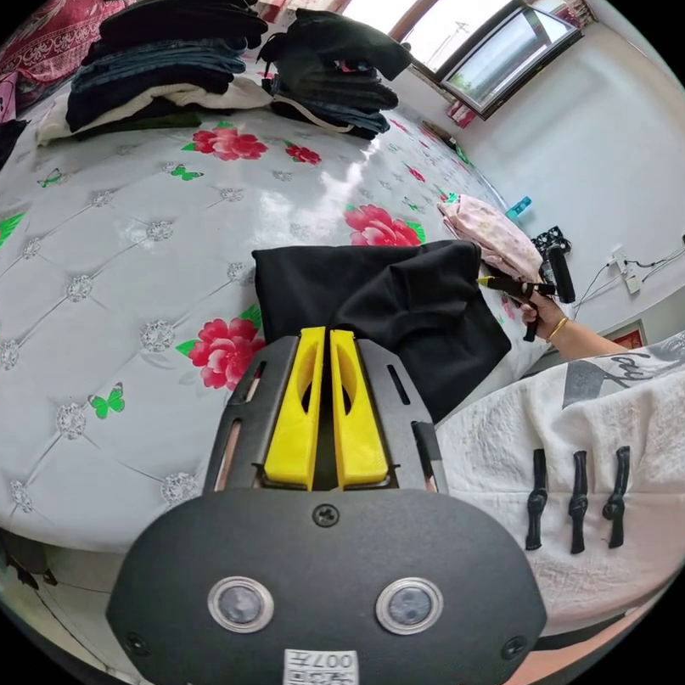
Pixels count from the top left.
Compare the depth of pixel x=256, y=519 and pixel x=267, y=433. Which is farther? pixel x=267, y=433
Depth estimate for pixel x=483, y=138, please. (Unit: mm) 1398
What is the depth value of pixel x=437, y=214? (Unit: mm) 606
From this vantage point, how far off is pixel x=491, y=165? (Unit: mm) 1453
